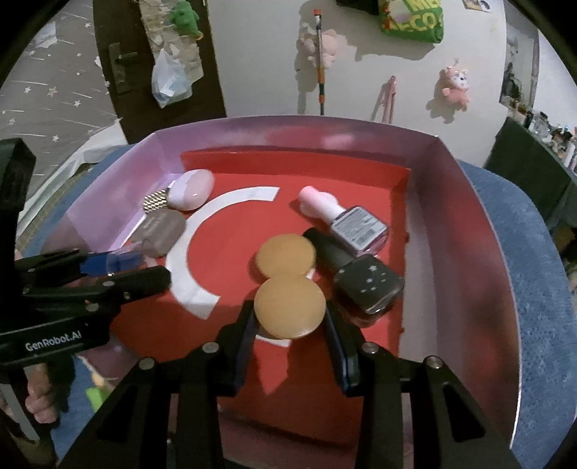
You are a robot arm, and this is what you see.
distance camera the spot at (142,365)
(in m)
0.061
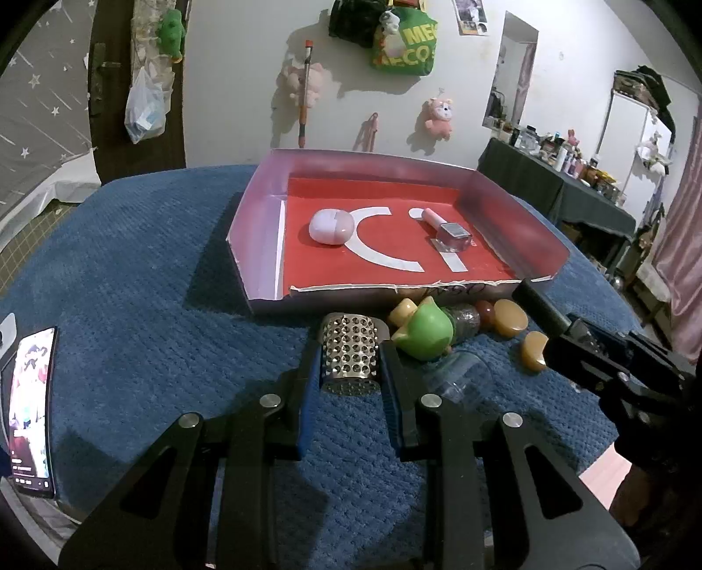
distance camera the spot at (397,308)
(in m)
0.186
